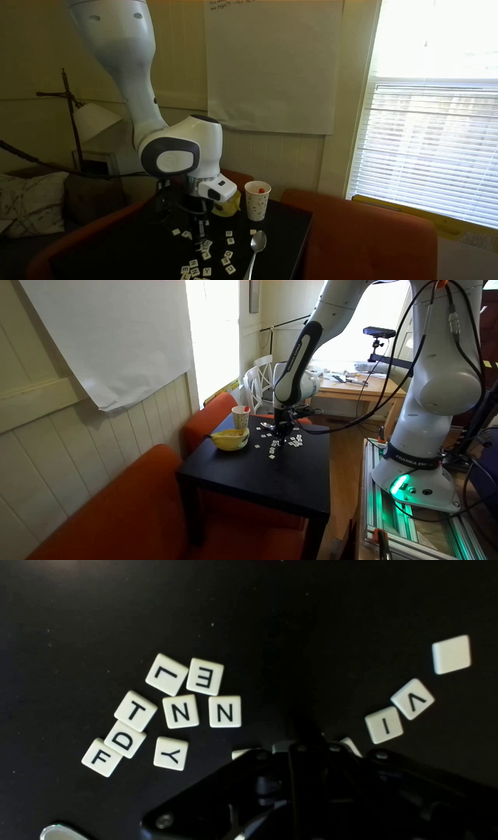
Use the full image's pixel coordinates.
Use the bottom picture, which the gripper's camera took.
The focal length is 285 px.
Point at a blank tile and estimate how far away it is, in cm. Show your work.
Location: (450, 655)
Edge pixels: (433, 659), (470, 650)
Size in the image = √((470 − 433)² + (659 − 650)²) = 38 px
Physical size ≈ 2.1 cm
Distance = focal length × physical size ÷ size in the image = 285 × 2.1 ÷ 38 = 15.8 cm
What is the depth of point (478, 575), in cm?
15.2
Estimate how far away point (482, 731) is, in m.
0.18
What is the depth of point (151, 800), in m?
0.18
